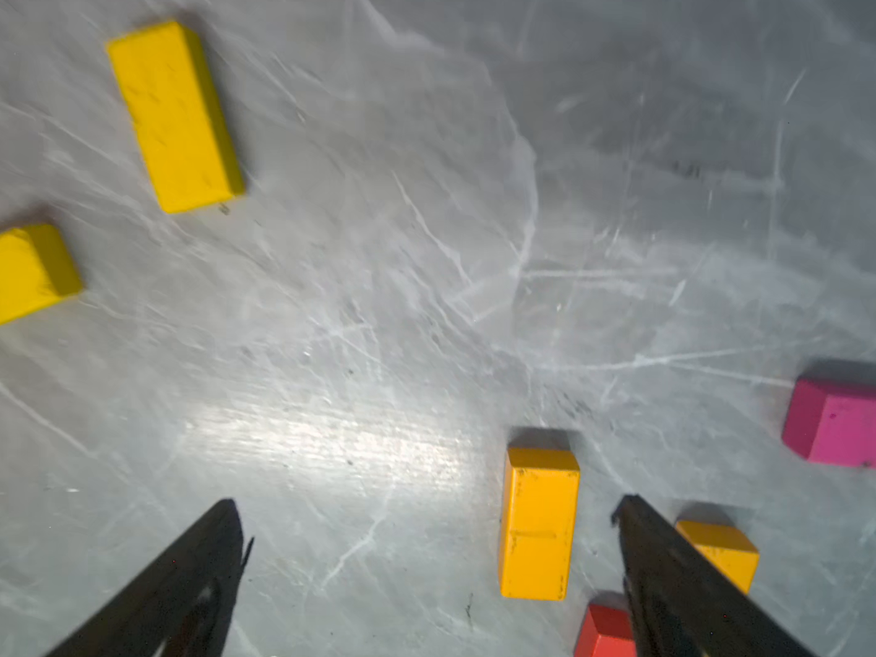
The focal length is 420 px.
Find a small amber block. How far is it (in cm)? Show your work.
Pixel: (157, 57)
Opposite edges: (135, 130), (219, 104)
Span in pixels = √((219 − 135)² + (130 − 104)²) = 88 px
Real span ≈ 3.2 cm
Distance from the camera = focal length × real span / span in pixels = 420 × 3.2 / 88 = 15.3 cm
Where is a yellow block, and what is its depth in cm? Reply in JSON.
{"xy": [13, 274], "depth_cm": 16.7}
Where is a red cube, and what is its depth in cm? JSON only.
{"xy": [607, 635], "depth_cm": 19.1}
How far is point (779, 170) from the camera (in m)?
0.165
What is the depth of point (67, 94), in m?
0.169
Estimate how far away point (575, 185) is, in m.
0.168
